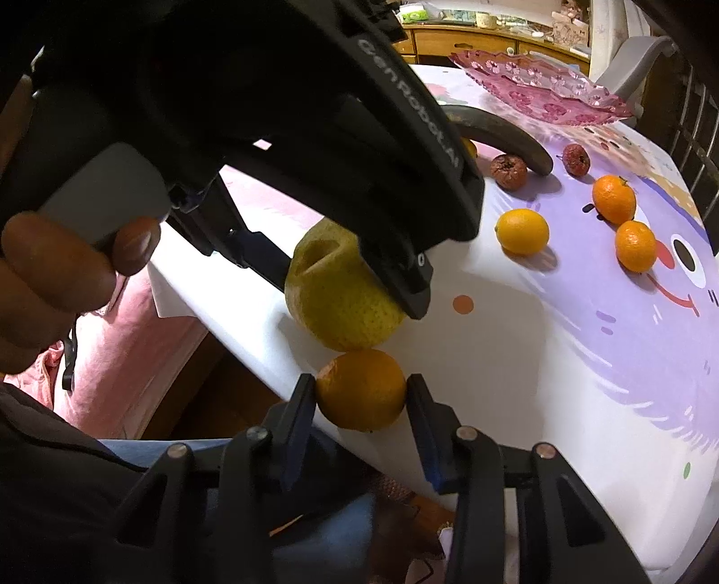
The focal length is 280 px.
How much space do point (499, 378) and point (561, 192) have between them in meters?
0.181

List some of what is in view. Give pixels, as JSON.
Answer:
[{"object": "pink glass dish", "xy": [539, 91]}]

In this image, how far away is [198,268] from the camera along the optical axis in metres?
0.218

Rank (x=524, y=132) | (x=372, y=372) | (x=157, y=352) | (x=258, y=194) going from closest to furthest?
(x=372, y=372) < (x=524, y=132) < (x=258, y=194) < (x=157, y=352)

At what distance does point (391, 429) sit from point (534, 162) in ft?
0.738

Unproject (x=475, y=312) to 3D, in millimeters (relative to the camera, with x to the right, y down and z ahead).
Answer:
(65, 2, 149)

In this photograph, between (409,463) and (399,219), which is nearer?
(399,219)

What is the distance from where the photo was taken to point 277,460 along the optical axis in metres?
0.067

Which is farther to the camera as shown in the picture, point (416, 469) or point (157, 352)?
point (157, 352)

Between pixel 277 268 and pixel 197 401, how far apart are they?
89.9 cm

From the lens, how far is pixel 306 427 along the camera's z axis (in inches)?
3.67

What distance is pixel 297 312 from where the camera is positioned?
0.398ft

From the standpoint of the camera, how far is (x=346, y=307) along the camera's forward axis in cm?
11.1

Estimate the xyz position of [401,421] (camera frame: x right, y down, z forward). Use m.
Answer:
(0.021, 0.057, 0.131)

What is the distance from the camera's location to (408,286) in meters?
0.102

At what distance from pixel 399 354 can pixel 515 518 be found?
0.113 metres

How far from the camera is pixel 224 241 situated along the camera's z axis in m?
0.116

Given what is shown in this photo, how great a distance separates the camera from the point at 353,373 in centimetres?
10.9
